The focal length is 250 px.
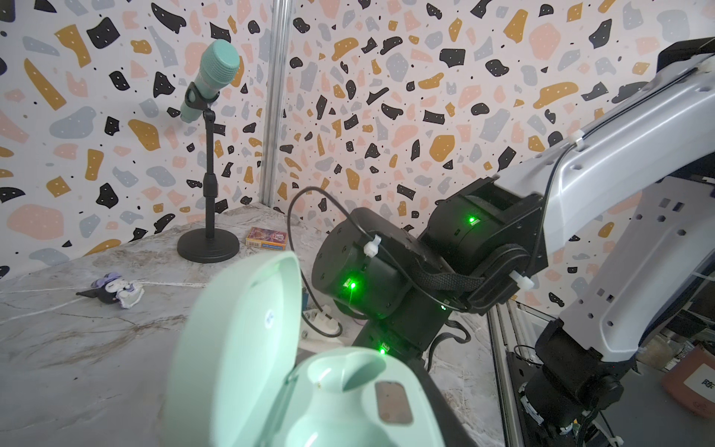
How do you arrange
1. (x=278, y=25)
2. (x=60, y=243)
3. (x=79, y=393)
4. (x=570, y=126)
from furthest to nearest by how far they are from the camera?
(x=278, y=25) > (x=570, y=126) > (x=60, y=243) > (x=79, y=393)

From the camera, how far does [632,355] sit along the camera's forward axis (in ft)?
0.99

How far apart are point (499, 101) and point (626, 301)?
453 millimetres

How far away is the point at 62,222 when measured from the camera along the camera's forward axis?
411 millimetres

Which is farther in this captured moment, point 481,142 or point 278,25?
point 278,25

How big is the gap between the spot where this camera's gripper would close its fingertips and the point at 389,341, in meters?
0.13

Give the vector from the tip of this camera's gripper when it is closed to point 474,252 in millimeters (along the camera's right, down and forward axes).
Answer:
(90, -39, 90)

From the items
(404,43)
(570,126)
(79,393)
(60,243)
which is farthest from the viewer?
(404,43)

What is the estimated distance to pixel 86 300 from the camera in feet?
1.18

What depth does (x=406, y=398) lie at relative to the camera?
64 millimetres

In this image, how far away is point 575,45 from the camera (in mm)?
492

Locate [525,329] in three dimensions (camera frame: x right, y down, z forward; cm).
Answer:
(39.7, 19.9, 57.2)

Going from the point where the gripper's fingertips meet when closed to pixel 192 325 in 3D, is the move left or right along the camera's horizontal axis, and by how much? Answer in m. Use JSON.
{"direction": "left", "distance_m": 0.035}

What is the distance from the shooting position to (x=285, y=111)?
746 millimetres

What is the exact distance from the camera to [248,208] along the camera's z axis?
74.4cm

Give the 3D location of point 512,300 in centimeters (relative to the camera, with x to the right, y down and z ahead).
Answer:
(43.4, 16.3, 67.6)

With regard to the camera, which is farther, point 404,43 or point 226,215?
point 226,215

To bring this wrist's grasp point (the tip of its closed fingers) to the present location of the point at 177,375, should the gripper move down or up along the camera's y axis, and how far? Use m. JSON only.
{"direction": "up", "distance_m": 0.024}

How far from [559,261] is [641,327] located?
0.36 meters

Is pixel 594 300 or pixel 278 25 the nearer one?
pixel 594 300

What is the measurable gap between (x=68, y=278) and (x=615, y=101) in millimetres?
1007

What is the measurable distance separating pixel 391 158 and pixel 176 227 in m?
0.56

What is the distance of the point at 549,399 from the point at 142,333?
573mm

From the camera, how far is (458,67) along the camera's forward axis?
574mm

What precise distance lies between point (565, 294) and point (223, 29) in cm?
98.4

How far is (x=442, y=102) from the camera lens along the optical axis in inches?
23.81

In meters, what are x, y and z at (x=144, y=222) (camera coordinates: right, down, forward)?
(-0.443, -0.028, 0.531)
